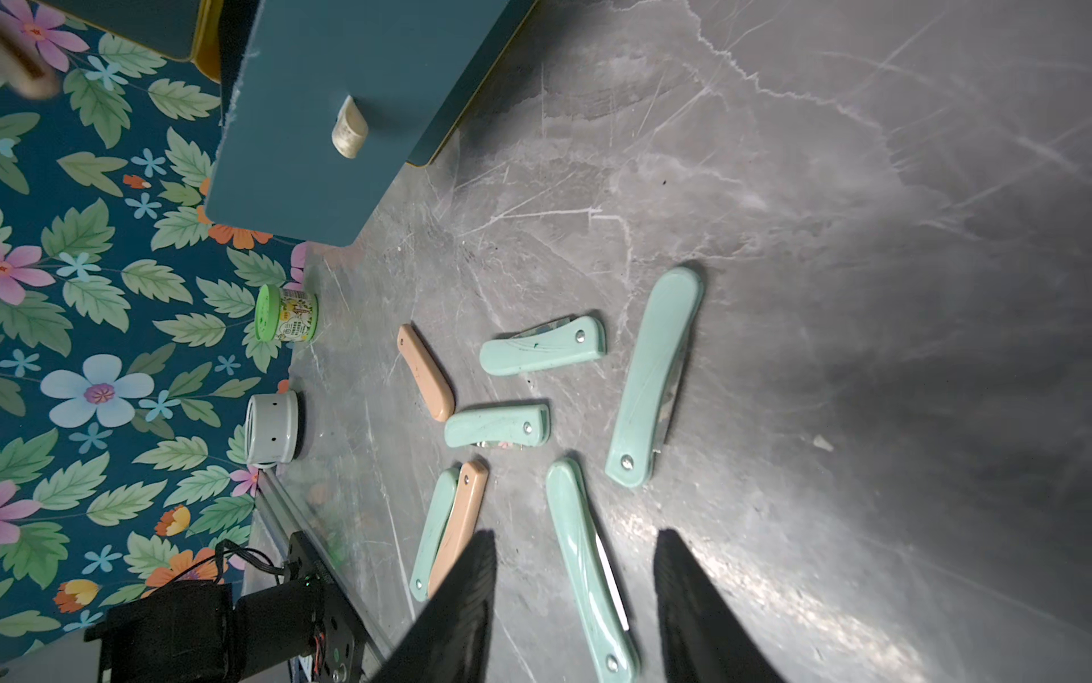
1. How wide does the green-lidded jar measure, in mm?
81
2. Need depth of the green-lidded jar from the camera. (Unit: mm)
475
